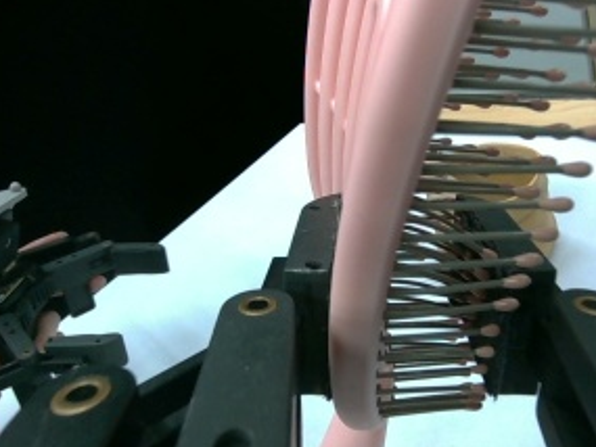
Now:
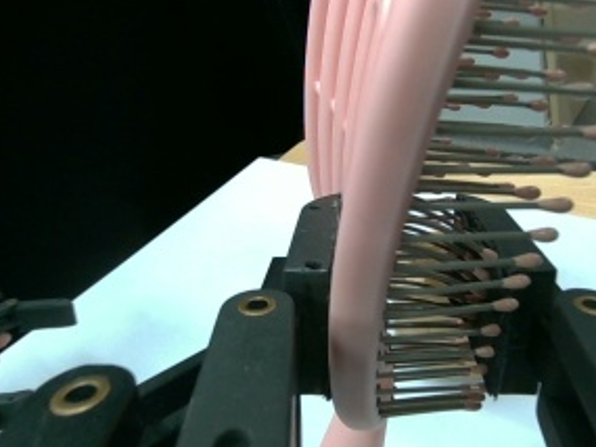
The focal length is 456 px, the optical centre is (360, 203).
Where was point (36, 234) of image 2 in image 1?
[102, 222]
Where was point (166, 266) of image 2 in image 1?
[220, 223]
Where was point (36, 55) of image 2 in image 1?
[92, 54]
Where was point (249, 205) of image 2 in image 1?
[294, 165]
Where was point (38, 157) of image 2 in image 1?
[100, 150]
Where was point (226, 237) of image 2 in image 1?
[275, 193]
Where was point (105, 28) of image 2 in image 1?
[151, 25]
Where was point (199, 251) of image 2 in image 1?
[250, 208]
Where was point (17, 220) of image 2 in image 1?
[85, 209]
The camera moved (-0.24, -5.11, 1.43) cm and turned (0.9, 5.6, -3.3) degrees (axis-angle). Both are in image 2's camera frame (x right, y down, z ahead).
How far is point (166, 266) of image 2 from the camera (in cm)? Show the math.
In image 1: (220, 223)
Lens distortion: small
With the camera's turn undone = (220, 223) rotated by (-0.9, -5.6, 3.3) degrees = (168, 221)
Shift in y = 221 - 266 = -45 px
Pixels from centre = 221 - 203 = 18 px
Depth = (focal length × move down - pixels from centre × move ahead) / shift = (456 × (-5.11) - 18 × 1.43) / (-45) = (-2330.16 - 25.74) / (-45) = -2355.9 / (-45) = 52.4 cm
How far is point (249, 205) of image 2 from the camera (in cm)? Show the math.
In image 1: (294, 165)
Lens distortion: small
With the camera's turn undone = (294, 165) rotated by (-0.9, -5.6, 3.3) degrees = (250, 166)
Shift in y = 166 - 205 = -39 px
Pixels from centre = 166 - 203 = -37 px
Depth = (focal length × move down - pixels from centre × move ahead) / shift = (456 × (-5.11) - (-37) × 1.43) / (-39) = (-2330.16 - (-52.91)) / (-39) = -2277.25 / (-39) = 58.4 cm
